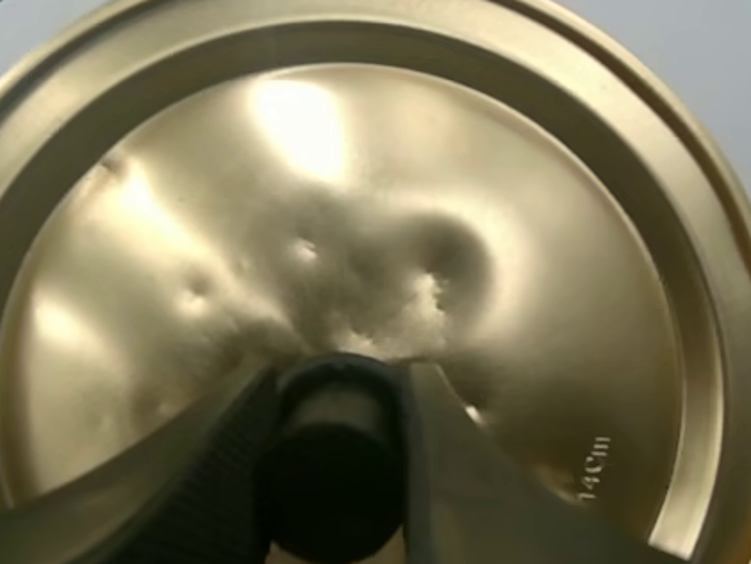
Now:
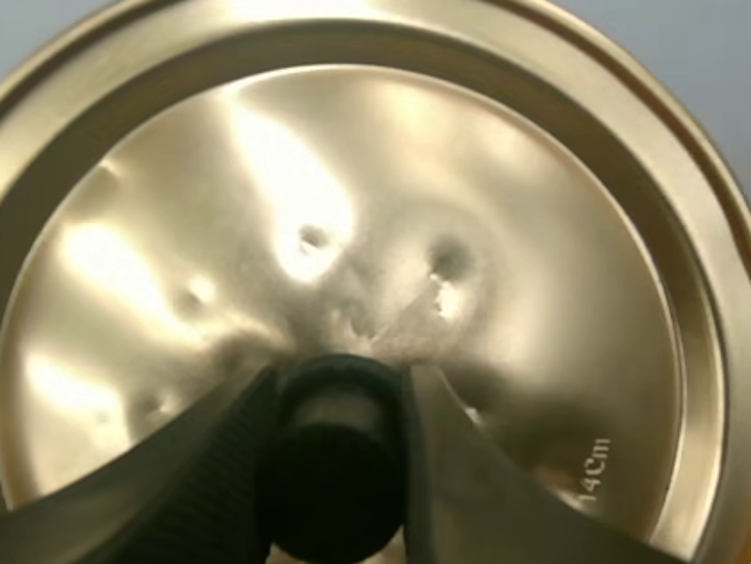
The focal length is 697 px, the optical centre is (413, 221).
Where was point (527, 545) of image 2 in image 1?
on the gripper
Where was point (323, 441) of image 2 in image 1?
on the gripper
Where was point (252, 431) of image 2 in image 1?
on the gripper
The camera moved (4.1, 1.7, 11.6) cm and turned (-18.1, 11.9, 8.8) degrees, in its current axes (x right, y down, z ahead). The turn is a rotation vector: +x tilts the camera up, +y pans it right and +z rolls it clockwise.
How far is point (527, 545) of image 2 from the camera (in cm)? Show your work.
In image 1: it moves with the camera, so can't triangulate
Estimated depth ≈ 6.0 cm
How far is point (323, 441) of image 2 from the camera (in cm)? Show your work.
In image 1: it moves with the camera, so can't triangulate
Estimated depth ≈ 10.6 cm
